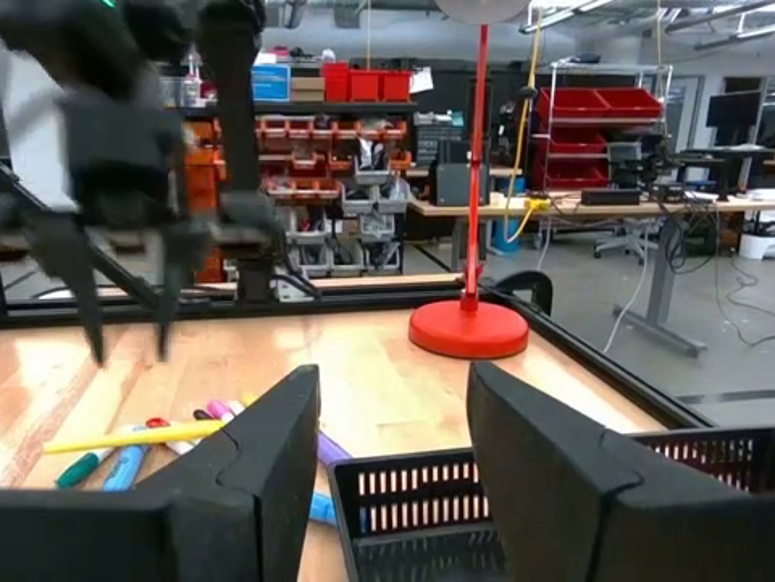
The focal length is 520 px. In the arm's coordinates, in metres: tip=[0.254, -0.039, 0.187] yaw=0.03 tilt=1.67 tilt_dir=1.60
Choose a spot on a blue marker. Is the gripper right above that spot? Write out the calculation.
Blue marker: at (126, 461)
Going straight down, the gripper lands: below the image
Offset right in the image ≈ -0.175 m
Offset up in the image ≈ 0.255 m
Image right, in the arm's axes = (cos(yaw), sin(yaw)) = (cos(0.03), sin(0.03)) = (1.000, 0.030)
Image up, in the arm's axes = (-sin(yaw), cos(yaw)) = (-0.030, 1.000)
Move = offset right · image right + offset up · image up = -0.175 · (1.000, 0.030) + 0.255 · (-0.030, 1.000) = (-0.183, 0.250) m
Target = tip + move = (0.254, -0.039) + (-0.183, 0.250) = (0.071, 0.211) m
Distance to move = √((-0.183)² + 0.250²) = 0.310 m
Lined up (within 0.02 m)? 0.310 ≥ 0.02, so no
